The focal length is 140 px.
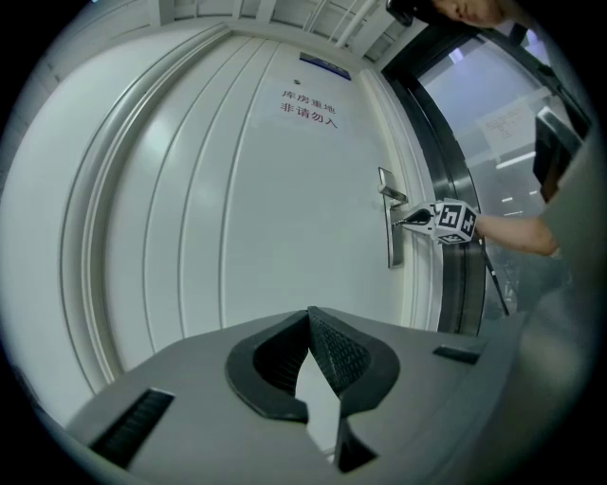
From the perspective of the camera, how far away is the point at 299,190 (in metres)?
0.31

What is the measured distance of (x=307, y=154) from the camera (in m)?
0.33

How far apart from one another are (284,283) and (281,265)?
0.119ft

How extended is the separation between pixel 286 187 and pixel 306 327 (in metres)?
0.28

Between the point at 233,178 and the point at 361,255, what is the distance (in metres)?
0.34

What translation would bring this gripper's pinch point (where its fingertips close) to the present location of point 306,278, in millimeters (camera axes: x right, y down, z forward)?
(-7, 23, 181)

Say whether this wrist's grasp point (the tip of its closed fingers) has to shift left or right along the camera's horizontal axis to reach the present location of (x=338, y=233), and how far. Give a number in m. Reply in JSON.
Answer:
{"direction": "right", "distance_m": 0.067}

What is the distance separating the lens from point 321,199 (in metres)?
0.33

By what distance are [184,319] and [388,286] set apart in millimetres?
500

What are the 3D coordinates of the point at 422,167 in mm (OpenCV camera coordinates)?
(556, -357, 526)

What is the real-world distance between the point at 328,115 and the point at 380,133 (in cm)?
26.3

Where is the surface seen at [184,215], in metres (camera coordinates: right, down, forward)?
(-0.227, -0.048, 0.217)

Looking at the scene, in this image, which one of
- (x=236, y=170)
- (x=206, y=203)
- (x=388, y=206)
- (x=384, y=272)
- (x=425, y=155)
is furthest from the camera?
(x=425, y=155)

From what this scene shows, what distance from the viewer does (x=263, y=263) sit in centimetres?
26.3

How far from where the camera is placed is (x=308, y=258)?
29.8 centimetres

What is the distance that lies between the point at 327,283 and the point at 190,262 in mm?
278

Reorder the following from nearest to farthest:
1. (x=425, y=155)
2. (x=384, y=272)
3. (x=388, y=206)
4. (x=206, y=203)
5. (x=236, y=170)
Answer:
(x=206, y=203) → (x=236, y=170) → (x=384, y=272) → (x=388, y=206) → (x=425, y=155)

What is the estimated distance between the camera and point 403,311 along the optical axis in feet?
1.27

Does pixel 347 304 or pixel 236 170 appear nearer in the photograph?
pixel 236 170

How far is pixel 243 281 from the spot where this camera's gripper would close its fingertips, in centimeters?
18.5

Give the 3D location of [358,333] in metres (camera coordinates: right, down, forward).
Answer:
(0.028, 0.051, 0.068)

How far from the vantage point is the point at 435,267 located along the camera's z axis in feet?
1.41

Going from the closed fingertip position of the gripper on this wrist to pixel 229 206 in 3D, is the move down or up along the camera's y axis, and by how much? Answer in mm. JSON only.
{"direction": "up", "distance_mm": 119}

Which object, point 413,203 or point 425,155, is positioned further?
point 425,155

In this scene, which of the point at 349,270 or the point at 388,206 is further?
the point at 388,206

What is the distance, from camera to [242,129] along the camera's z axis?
0.27m

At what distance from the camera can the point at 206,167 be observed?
0.24 metres
